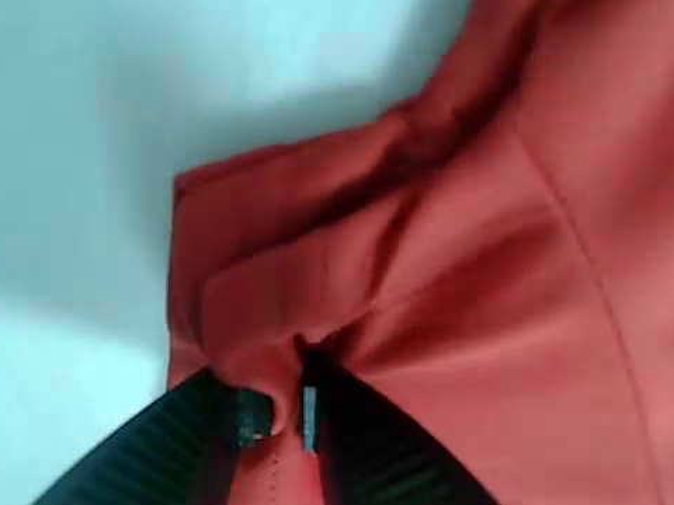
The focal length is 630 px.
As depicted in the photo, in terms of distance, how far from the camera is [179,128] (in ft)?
0.288

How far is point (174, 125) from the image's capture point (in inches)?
3.43

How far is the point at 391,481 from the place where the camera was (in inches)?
3.59

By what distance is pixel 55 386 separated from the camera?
0.368 feet

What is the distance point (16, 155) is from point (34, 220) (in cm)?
1.0

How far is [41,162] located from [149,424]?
4.5 centimetres

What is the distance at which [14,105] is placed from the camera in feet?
0.272

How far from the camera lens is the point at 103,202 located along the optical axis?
0.090 m

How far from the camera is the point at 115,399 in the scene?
11.3 cm

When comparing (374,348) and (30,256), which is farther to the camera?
(374,348)

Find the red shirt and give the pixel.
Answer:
(523, 295)

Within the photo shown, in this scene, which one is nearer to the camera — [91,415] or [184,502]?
[184,502]

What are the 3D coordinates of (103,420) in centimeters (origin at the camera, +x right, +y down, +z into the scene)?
(-4.4, 3.1, 11.6)

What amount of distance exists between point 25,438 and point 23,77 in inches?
2.91

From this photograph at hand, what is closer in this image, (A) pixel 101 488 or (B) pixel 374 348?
(A) pixel 101 488

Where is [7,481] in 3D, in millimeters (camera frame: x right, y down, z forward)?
(-69, 48, 129)

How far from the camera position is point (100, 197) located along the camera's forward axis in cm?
8.9
